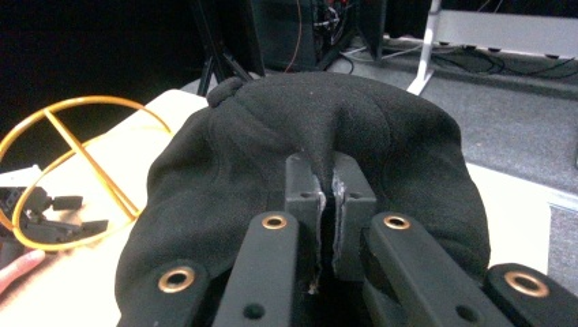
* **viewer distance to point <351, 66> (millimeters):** 1918
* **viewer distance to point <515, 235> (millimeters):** 380
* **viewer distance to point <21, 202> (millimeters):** 353
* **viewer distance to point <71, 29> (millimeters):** 1046
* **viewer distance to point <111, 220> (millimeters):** 496
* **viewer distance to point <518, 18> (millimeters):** 1257
